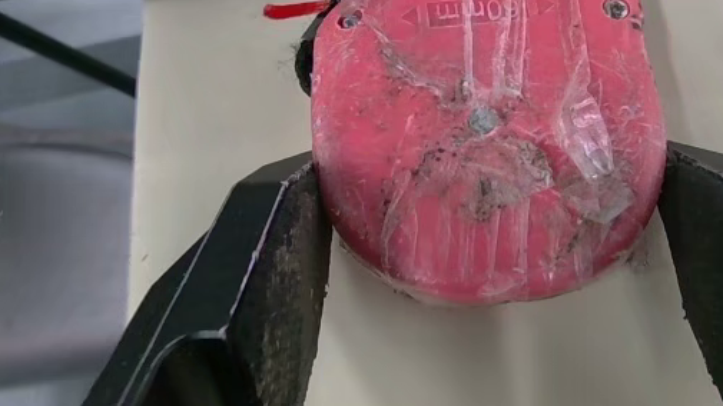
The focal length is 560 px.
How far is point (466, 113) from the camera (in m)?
0.089
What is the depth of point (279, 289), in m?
0.070
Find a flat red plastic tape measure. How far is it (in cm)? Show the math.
Position in the image: (481, 143)
Edges: (312, 151), (662, 120)
Apparent span = √((662 − 312)² + (151 − 120)²) = 351 px
Actual span ≈ 5.7 cm
Distance from the camera = focal length × actual span / apparent span = 560 × 5.7 / 351 = 9.1 cm
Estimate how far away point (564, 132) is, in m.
0.087
